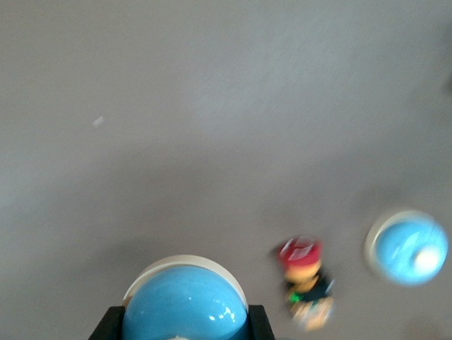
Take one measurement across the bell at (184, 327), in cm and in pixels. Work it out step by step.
Real span ≈ 5.4 cm
Edges: (123, 327), (248, 327)
Span in pixels = 248 − 123 = 125 px
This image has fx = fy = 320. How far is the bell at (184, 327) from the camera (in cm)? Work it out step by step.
Depth = focal length × real span ÷ span in pixels = 320 × 5.4 ÷ 125 = 13.8 cm
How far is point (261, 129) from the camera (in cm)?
28.9
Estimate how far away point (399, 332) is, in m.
0.332
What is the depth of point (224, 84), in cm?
28.0
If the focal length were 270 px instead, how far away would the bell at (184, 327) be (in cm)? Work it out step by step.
Depth = focal length × real span ÷ span in pixels = 270 × 5.4 ÷ 125 = 11.7 cm
